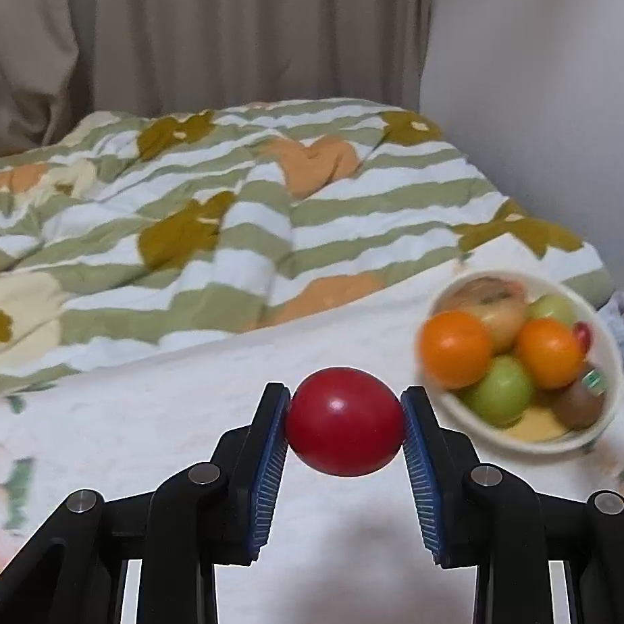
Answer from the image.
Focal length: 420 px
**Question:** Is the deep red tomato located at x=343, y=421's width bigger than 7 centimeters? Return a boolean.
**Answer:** false

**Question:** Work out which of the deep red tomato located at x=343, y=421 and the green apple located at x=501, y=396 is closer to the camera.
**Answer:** The deep red tomato sits closer.

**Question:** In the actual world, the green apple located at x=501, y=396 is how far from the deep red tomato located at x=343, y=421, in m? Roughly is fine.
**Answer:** Somewhere around 0.23 meters.

